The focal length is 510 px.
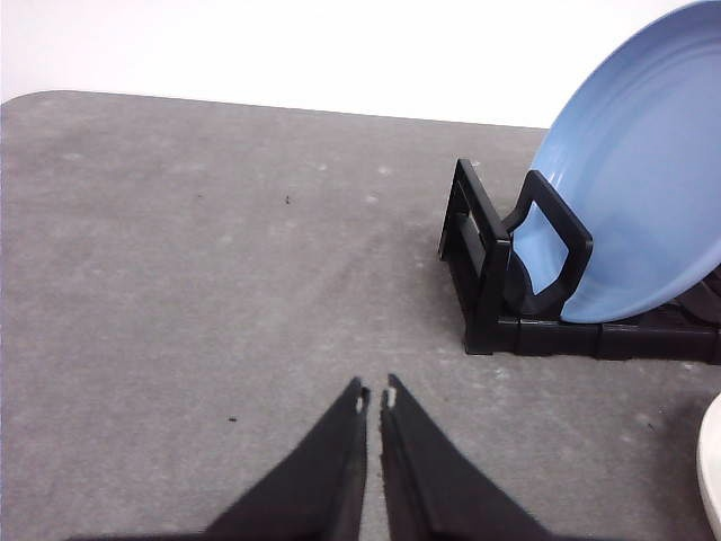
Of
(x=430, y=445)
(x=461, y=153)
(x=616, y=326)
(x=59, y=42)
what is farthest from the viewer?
(x=59, y=42)

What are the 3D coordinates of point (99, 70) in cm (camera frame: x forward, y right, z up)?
(68.2, -36.5, 26.4)

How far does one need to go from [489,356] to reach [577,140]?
0.619ft

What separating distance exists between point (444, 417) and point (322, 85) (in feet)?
1.804

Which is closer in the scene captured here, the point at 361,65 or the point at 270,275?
the point at 270,275

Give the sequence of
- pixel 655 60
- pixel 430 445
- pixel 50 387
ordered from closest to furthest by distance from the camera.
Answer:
pixel 430 445 < pixel 50 387 < pixel 655 60

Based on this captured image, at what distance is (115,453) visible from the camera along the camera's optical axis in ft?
0.763

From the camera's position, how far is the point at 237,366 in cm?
28.5

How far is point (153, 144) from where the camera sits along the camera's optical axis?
1.805 feet

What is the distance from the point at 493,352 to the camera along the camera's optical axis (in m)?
0.315

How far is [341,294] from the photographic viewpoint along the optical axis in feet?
1.157

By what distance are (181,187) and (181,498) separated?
0.319 m

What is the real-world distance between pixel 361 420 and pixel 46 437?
0.204 m

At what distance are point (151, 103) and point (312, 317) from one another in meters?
0.493

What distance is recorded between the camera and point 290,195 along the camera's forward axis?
0.477 metres

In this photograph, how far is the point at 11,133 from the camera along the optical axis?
542 millimetres

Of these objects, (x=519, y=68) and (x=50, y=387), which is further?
(x=519, y=68)

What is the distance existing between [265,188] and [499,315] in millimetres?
267

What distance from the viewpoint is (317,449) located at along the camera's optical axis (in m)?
0.090

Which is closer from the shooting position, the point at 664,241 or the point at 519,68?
the point at 664,241

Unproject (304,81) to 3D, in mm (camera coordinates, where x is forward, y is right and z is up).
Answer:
(695, -95, 255)

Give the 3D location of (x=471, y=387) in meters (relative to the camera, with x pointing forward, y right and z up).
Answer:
(0.291, 0.055, -0.067)

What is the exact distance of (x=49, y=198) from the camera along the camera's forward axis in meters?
0.426
